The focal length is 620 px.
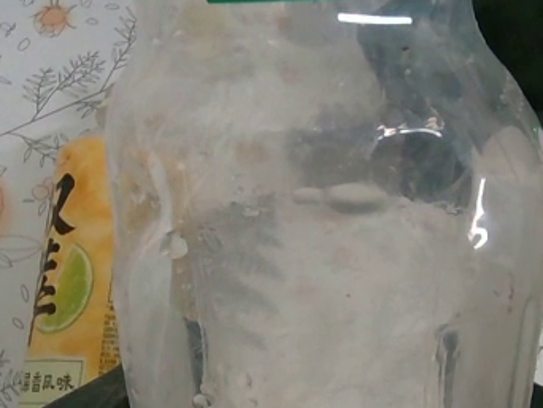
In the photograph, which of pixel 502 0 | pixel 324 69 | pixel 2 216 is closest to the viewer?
pixel 324 69

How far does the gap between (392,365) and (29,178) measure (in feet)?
0.965

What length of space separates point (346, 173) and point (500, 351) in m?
0.035

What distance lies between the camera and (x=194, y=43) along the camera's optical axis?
3.12 inches

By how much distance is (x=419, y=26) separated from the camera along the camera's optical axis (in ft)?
0.242

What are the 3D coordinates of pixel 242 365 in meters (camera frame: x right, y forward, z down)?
(-0.004, 0.079, 0.021)

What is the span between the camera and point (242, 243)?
0.077 metres

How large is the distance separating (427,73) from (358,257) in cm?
2.4

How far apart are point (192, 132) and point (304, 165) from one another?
1.5 centimetres

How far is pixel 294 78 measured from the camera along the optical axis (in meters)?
0.075

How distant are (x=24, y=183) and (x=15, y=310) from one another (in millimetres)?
67

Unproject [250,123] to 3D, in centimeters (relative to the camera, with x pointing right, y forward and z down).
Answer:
(-0.2, 7.7, -1.0)

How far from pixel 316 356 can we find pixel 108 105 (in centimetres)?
30.6

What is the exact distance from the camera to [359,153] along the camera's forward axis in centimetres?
7.5

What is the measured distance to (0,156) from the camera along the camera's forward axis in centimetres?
33.6

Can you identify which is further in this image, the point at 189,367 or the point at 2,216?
the point at 2,216

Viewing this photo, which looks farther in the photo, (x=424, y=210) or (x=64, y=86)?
(x=64, y=86)

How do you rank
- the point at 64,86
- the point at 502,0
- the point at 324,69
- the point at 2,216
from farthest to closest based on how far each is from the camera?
the point at 64,86 > the point at 2,216 > the point at 502,0 > the point at 324,69

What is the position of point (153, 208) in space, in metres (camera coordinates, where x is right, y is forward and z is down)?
(-0.015, 0.082, 0.001)

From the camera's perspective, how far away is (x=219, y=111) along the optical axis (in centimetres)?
7.8

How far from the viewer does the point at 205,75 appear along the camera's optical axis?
3.13 inches

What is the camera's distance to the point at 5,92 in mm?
348

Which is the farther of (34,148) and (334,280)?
(34,148)
